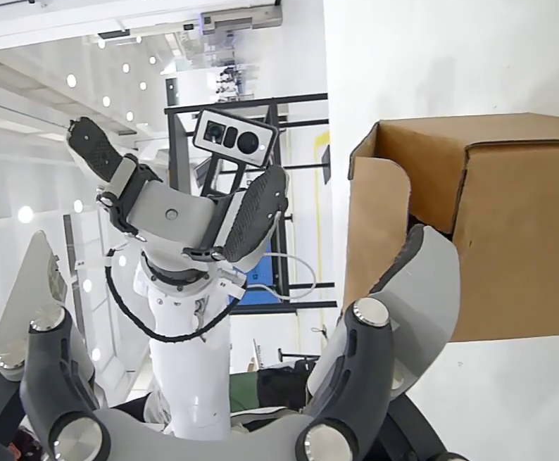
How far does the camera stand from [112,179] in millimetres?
187

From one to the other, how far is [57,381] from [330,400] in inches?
2.17

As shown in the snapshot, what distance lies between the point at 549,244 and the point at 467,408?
0.208 metres

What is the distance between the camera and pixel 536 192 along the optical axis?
0.115 metres

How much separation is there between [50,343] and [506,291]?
137 mm

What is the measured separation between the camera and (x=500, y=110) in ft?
0.702

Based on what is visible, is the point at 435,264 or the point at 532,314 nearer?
the point at 435,264

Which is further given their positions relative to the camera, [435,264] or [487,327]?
[487,327]

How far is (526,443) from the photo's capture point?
0.709ft

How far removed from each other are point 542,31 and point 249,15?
468.2 cm

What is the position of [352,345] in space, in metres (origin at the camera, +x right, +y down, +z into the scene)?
(0.014, 0.025, 0.077)

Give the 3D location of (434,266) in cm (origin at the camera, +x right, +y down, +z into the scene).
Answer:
(3.8, 0.9, 9.4)

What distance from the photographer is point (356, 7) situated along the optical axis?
40.2 cm

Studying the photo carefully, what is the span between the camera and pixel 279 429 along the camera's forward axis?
6.5 centimetres

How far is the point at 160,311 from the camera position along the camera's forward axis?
1.071 ft

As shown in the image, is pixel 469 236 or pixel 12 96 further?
pixel 12 96

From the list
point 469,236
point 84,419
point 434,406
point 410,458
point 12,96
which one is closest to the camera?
point 84,419

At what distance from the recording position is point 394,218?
0.438 ft

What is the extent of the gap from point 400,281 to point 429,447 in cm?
3.8

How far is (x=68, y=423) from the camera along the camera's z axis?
5.6 cm

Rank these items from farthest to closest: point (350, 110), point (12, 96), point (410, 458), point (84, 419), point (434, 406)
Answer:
point (12, 96) > point (350, 110) > point (434, 406) > point (410, 458) > point (84, 419)

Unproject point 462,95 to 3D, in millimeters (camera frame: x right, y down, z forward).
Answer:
(123, -92, 246)
